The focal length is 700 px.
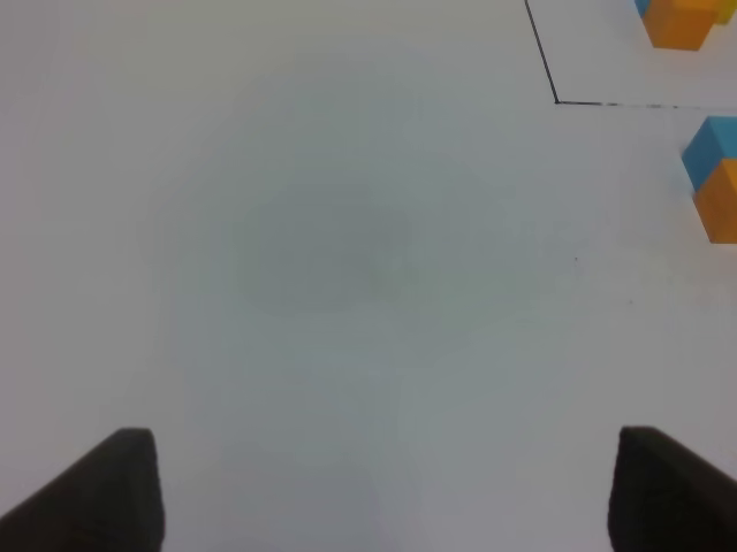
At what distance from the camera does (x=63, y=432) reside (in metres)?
0.34

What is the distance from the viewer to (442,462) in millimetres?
357

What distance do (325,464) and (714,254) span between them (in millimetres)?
285

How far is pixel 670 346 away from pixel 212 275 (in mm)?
269

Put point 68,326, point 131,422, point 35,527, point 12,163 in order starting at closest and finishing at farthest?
1. point 35,527
2. point 131,422
3. point 68,326
4. point 12,163

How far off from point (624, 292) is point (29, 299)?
0.34m

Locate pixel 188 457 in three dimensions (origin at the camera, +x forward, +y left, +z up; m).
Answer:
(0.345, 0.091, -0.087)

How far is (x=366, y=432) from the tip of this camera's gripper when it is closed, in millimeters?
242

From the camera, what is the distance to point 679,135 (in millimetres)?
511

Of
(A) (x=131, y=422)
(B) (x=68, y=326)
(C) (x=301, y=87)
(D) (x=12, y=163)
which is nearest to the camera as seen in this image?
(A) (x=131, y=422)

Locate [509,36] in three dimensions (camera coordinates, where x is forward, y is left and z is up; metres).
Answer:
(0.553, -0.106, 0.192)

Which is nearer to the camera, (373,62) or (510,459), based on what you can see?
(510,459)

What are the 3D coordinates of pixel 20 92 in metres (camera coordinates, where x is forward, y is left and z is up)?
(0.462, 0.233, 0.123)

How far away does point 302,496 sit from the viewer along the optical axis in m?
0.34

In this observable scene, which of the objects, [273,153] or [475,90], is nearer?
[273,153]

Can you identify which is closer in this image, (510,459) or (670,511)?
(670,511)

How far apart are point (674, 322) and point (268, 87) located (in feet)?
1.01

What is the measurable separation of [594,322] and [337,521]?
0.19 m

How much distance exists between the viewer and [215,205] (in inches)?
16.95

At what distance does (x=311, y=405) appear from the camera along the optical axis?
1.201 ft

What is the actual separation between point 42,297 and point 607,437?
314mm

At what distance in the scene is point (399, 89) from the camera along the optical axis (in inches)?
19.92

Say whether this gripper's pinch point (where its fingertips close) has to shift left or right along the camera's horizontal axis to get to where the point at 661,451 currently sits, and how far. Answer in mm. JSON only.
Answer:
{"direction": "right", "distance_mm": 41}

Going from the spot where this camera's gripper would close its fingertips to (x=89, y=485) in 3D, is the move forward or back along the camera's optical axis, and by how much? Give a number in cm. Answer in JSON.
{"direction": "back", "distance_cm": 2.6}

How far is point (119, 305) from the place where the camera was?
0.39 metres

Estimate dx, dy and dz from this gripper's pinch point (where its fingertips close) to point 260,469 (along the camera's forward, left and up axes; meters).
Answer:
(0.221, 0.059, -0.063)

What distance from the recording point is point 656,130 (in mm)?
512
